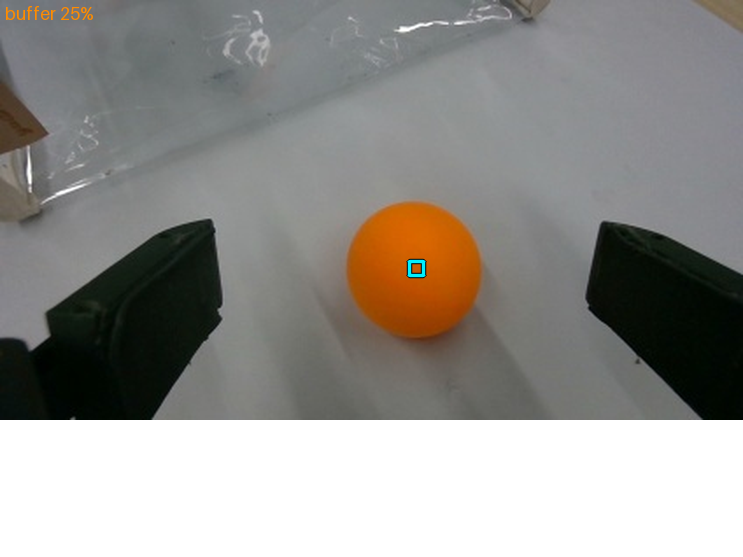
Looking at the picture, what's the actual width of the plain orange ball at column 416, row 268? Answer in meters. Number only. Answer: 0.038
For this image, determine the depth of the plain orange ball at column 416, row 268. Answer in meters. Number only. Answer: 0.097
